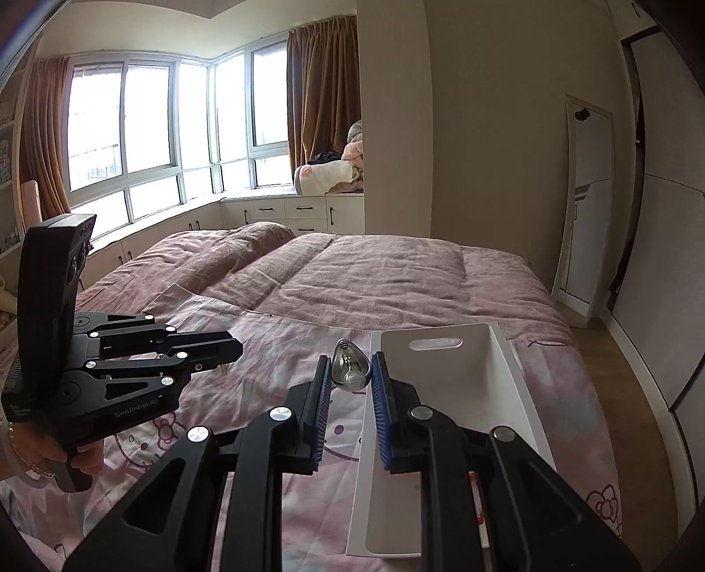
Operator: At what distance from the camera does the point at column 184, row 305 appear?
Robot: It's 59.0 centimeters away.
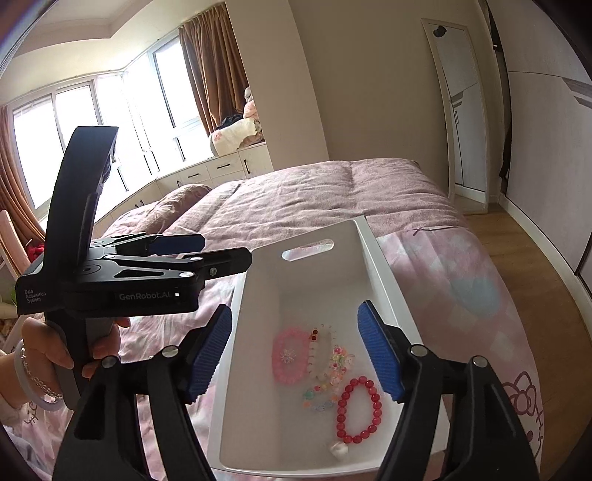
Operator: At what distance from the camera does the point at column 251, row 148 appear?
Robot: It's 169.8 centimeters away.
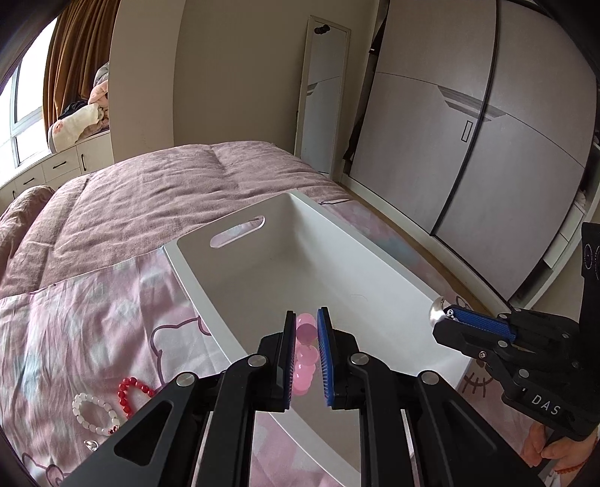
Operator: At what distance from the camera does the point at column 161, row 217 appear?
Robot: It's 38.7 centimeters away.
